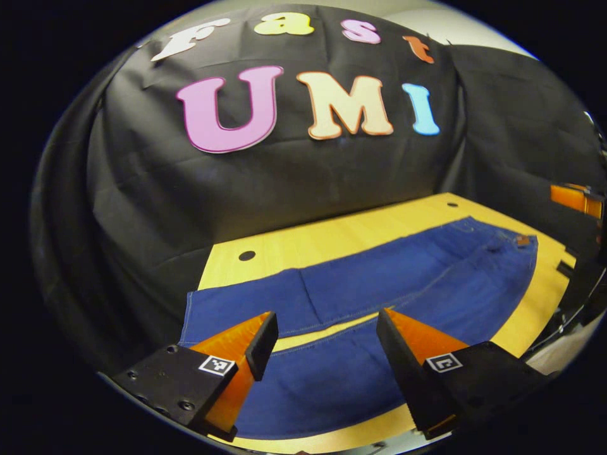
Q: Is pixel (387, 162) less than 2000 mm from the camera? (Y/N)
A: Y
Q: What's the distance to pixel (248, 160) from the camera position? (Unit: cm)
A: approximately 56.8 cm
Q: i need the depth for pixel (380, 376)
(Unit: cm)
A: approximately 18.8 cm
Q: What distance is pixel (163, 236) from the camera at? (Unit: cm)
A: approximately 59.6 cm
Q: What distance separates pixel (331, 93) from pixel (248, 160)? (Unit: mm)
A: approximately 368 mm
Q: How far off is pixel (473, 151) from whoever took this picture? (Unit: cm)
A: approximately 75.9 cm
